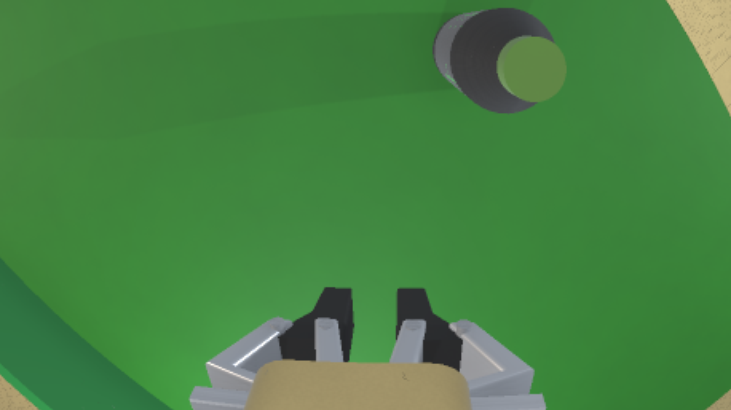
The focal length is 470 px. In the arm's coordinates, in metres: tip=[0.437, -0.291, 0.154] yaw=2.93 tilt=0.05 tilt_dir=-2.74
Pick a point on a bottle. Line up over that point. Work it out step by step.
Bottle: pixel (516, 66)
Spot straight below the gripper: (379, 144)
Gap right in the picture: about 0.062 m
Gap up in the picture: about 0.078 m
Picture right, in the arm's axes = (cos(yaw), sin(yaw)) = (cos(2.93), sin(2.93)) = (-0.978, 0.210)
Picture up, in the arm's axes = (-sin(yaw), cos(yaw)) = (-0.210, -0.978)
Move = gap right * picture right + gap up * picture up = 0.062 * (-0.978, 0.210) + 0.078 * (-0.210, -0.978) = (-0.077, -0.063) m
Target = tip + move = (0.437, -0.291) + (-0.077, -0.063) = (0.360, -0.354) m
Distance to move = sqrt((-0.077)^2 + (-0.063)^2) = 0.099 m
Already lined up (within 0.02 m)? 0.099 >= 0.02, so no
